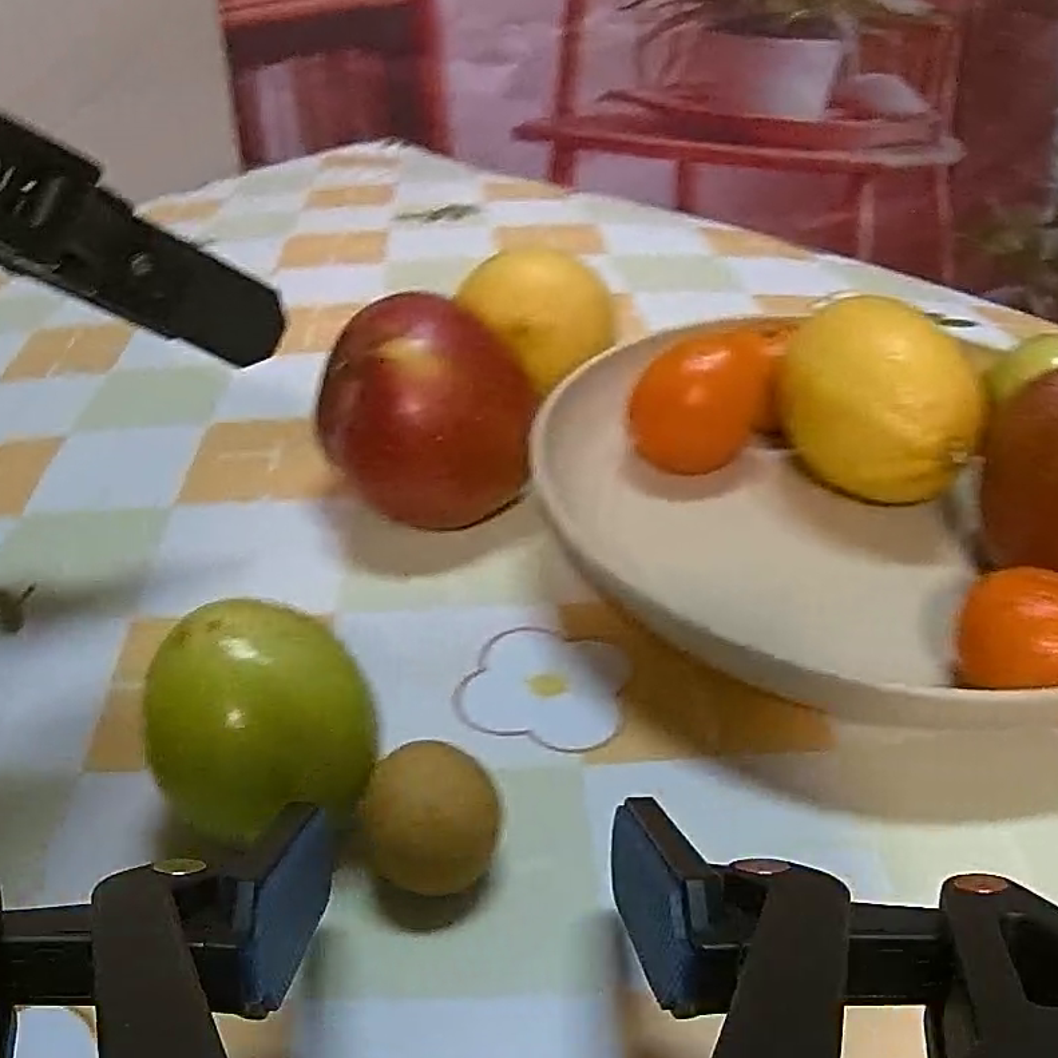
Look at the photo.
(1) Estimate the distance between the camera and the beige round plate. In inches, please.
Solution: 9.4 inches
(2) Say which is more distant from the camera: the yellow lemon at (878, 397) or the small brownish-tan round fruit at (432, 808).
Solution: the yellow lemon
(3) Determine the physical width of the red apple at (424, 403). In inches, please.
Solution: 2.1 inches
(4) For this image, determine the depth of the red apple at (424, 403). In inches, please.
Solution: 9.8 inches
